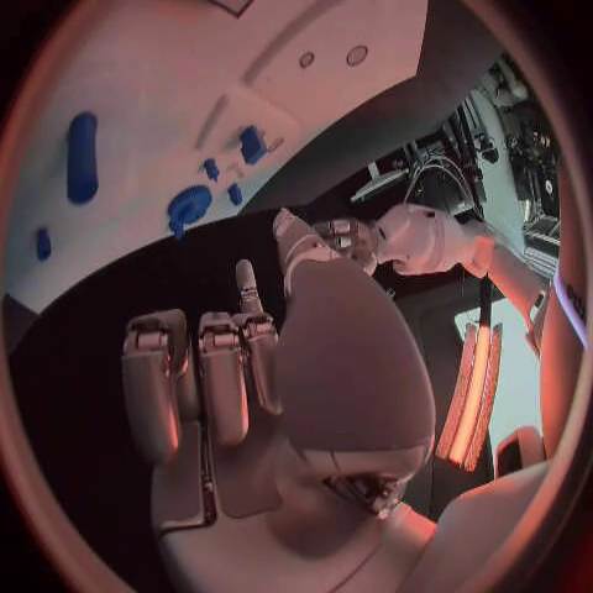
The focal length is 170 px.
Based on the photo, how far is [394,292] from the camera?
2587 millimetres

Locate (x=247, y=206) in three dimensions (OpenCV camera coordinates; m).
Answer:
(-0.099, -0.159, 0.340)

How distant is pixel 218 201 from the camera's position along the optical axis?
9.31 inches

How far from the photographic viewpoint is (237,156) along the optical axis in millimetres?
162

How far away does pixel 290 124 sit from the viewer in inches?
5.85

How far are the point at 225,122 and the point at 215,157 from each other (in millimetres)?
48

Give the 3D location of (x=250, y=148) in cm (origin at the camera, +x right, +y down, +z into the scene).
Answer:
(-3.9, -10.8, 12.6)

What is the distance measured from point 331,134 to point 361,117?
53 millimetres

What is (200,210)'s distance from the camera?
0.617ft

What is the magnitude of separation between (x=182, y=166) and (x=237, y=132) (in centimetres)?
5.9

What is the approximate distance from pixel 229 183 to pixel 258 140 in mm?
107

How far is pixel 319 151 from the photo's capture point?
0.25 meters

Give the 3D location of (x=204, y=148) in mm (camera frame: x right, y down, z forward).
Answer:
(-79, -106, 114)

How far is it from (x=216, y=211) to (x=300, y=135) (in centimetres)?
17.7

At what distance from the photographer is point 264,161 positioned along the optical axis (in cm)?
20.4

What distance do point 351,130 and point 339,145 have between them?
0.147 ft

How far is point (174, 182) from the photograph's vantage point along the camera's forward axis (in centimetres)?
13.1

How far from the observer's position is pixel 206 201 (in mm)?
185
